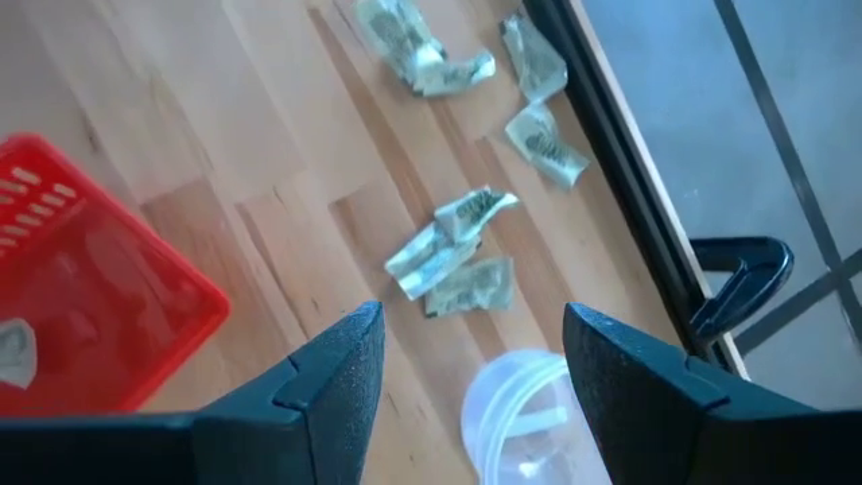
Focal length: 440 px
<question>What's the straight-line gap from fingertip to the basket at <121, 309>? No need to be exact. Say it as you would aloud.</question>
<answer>nine inches</answer>
